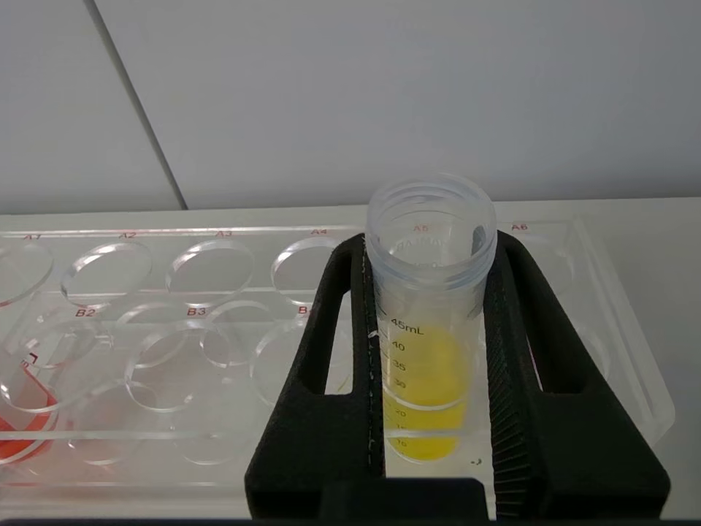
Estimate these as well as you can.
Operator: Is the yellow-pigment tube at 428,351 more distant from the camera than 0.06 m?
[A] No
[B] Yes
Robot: B
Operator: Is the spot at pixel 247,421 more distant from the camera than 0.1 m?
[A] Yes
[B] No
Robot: A
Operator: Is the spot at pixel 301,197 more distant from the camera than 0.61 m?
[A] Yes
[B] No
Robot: B
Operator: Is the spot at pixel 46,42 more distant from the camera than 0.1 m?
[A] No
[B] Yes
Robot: B
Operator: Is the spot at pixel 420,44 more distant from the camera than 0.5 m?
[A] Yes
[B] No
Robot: B
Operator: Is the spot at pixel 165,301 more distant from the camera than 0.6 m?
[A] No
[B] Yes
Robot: A
